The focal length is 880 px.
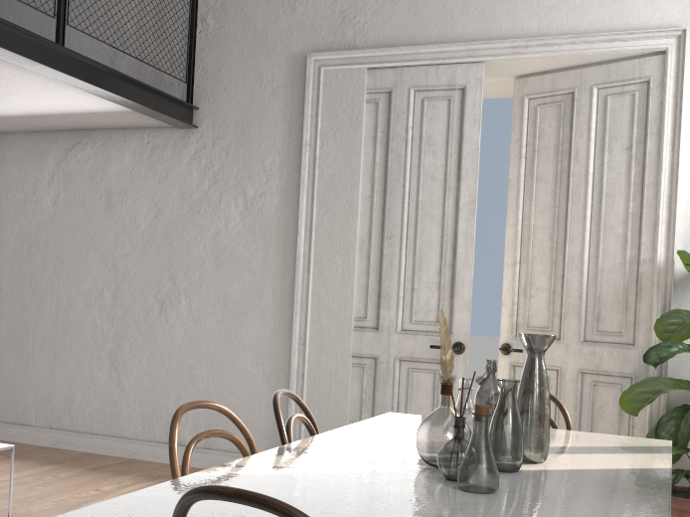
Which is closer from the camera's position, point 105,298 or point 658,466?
point 658,466

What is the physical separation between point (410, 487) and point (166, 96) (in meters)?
4.46

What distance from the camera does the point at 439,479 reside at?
2.27 metres

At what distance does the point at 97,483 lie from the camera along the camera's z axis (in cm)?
548

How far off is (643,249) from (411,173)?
60.0 inches

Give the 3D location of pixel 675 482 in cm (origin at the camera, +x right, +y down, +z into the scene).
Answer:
(173, 117, 465)

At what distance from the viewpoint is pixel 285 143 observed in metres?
6.17

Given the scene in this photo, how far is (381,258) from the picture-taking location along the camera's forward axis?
233 inches

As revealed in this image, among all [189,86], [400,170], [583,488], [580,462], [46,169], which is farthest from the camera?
[46,169]

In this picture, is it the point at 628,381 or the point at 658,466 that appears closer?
the point at 658,466

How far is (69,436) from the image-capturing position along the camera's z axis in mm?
6602

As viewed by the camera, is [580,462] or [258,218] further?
[258,218]

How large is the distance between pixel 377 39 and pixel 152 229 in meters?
2.12

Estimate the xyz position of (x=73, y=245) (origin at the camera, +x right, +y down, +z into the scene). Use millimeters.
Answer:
(-2102, -106, 6734)

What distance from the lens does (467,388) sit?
114 inches

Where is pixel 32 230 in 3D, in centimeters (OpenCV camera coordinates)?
(-247, -23, 688)

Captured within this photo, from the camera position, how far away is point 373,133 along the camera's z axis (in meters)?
5.99

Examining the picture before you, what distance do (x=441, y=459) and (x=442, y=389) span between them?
0.26m

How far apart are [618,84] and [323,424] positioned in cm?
286

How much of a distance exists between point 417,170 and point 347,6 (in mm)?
1232

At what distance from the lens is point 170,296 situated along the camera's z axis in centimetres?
641

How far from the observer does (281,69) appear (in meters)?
6.22

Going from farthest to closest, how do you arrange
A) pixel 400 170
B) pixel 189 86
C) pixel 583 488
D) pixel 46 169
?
pixel 46 169, pixel 189 86, pixel 400 170, pixel 583 488
